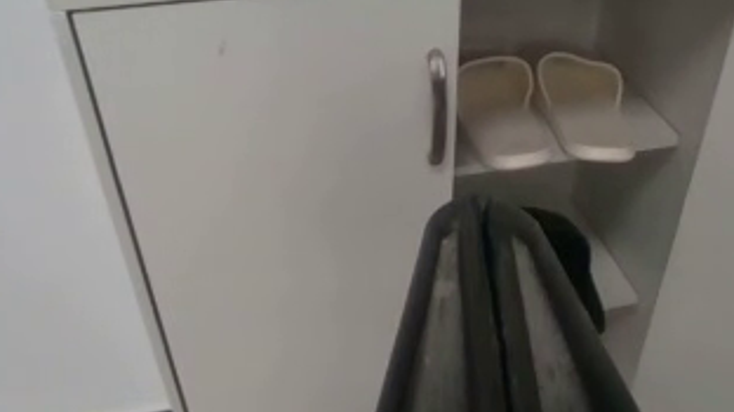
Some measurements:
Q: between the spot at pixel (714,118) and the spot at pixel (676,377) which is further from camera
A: Looks like the spot at pixel (676,377).
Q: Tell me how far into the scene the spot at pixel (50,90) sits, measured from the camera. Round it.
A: 77 cm from the camera.
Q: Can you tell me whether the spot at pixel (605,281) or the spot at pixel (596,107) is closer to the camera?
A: The spot at pixel (596,107) is closer to the camera.
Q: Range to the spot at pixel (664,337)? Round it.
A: Somewhere near 75 cm.
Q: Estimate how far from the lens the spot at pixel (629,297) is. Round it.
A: The spot at pixel (629,297) sits about 81 cm away.
